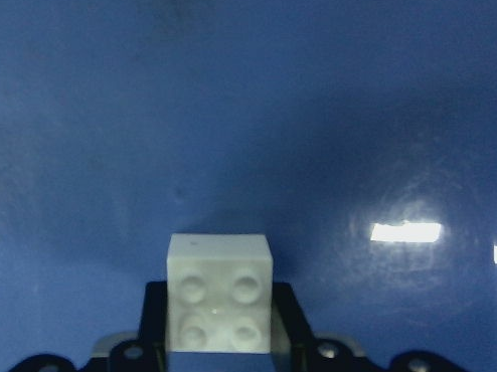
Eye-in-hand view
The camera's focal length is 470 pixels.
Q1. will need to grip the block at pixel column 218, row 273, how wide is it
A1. about 1.2 in

